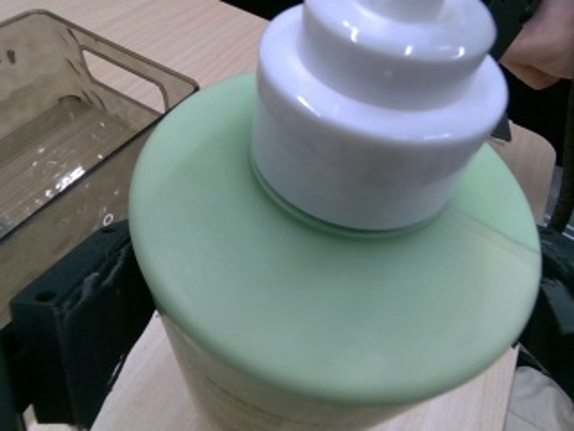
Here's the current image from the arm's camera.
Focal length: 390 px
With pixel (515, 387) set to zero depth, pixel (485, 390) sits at -1.6 in.
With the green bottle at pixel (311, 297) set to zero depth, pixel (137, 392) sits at 6.0 in.
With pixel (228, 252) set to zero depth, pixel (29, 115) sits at 10.0 in.
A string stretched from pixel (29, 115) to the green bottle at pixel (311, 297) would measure 13.7 in.
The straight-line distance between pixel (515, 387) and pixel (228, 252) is 11.7 in.
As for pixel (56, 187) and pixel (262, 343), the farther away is pixel (56, 187).
